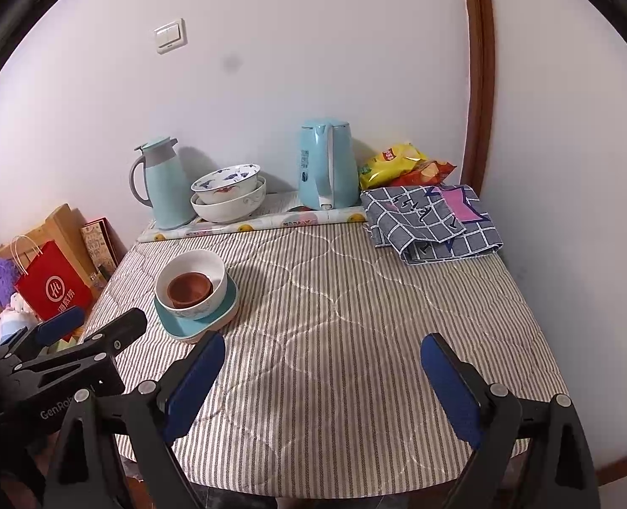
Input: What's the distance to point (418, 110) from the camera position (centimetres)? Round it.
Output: 59
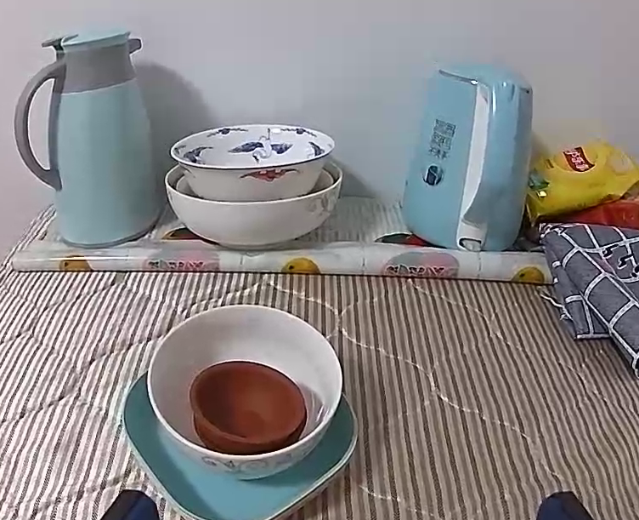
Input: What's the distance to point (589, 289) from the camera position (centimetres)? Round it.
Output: 47
